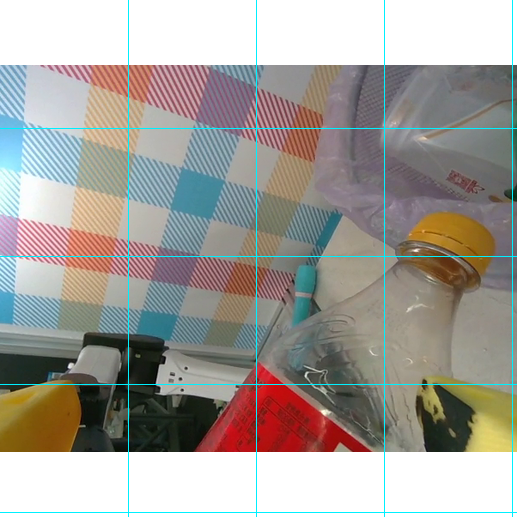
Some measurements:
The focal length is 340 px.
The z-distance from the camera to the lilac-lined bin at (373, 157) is 25.6 cm.
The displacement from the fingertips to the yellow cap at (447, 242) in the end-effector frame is 7.8 cm right, 2.5 cm up and 5.2 cm forward.
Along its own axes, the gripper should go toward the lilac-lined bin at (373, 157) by 9.9 cm right and 3.6 cm up.
